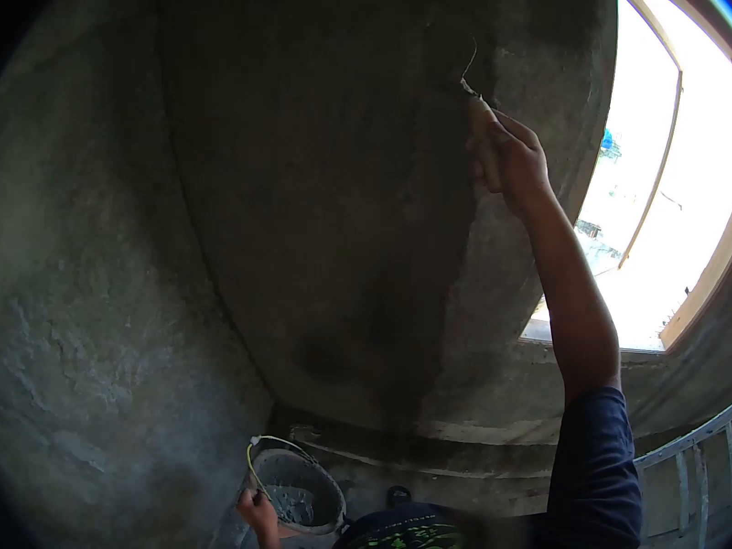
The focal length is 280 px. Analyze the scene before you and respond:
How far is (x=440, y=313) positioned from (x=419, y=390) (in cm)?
41.7

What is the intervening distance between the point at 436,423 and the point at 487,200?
42.10 inches

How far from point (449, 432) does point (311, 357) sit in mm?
833

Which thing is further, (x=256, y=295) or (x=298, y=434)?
(x=298, y=434)

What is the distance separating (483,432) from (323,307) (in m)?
1.055

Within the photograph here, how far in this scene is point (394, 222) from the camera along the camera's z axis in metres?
0.587

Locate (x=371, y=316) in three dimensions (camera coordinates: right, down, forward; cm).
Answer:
(1.4, 11.6, 77.7)

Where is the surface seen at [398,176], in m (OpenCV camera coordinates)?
(0.062, -0.188, 0.516)

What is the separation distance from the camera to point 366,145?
492mm

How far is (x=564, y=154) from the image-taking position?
385mm

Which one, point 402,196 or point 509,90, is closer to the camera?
point 509,90

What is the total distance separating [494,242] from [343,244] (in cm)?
33.9

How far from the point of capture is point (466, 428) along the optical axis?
45.31 inches

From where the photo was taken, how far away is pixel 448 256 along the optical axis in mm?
602

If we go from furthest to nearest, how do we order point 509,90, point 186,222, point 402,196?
point 186,222 > point 402,196 > point 509,90

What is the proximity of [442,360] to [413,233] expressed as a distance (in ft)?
1.466

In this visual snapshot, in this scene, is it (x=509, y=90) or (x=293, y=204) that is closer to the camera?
(x=509, y=90)

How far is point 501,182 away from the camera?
0.966 feet

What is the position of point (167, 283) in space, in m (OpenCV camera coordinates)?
(-0.564, 0.023, 0.655)

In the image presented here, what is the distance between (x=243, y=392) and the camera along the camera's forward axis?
111.9cm

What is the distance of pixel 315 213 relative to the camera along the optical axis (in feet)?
2.027

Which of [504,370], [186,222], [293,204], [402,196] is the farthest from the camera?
[504,370]

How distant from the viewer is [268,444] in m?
1.342
